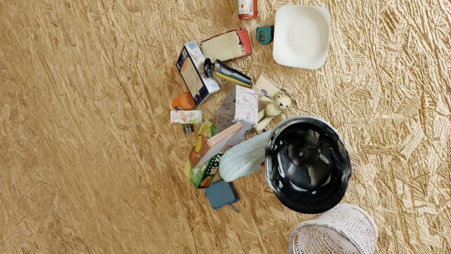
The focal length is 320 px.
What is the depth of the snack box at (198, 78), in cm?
112.4
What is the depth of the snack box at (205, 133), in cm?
118.0
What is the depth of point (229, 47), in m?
0.99
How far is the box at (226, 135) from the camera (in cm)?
99.3
